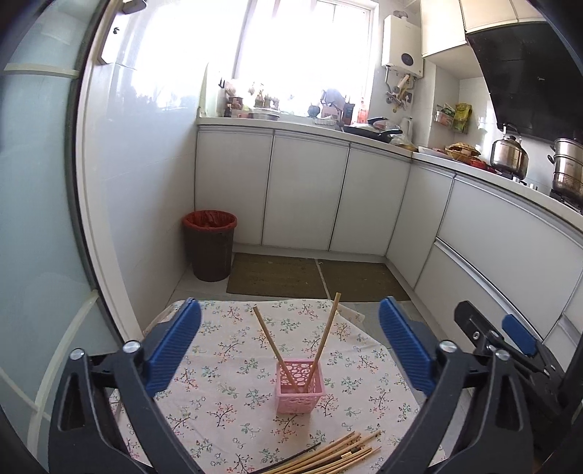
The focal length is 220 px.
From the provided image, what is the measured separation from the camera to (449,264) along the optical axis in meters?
0.823

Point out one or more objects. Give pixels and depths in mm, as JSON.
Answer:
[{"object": "red liner", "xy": [210, 217], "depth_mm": 1126}, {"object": "flowered tablecloth", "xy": [226, 397], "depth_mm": 343}, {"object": "small pink perforated plastic basket", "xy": [300, 381], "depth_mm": 357}]

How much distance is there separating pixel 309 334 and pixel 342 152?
92.9 centimetres

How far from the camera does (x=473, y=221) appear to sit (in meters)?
0.687

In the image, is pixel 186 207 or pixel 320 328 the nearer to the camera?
pixel 320 328

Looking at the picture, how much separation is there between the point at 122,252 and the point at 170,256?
1.268 ft

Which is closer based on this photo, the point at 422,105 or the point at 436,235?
the point at 436,235

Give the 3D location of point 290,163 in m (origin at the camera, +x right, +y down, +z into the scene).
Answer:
(-0.004, -0.387, 1.115)

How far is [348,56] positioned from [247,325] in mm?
1994

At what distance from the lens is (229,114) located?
4.413 ft

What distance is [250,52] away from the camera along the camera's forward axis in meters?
1.313

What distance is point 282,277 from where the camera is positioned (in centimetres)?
119.7

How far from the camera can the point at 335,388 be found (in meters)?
0.394

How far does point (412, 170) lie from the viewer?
1.134 metres

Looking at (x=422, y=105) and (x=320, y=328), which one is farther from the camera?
(x=422, y=105)

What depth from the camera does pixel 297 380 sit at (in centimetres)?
35.7

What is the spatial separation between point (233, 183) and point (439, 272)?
44.25 inches

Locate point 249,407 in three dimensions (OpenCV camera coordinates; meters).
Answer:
(-0.080, 0.320, 0.334)
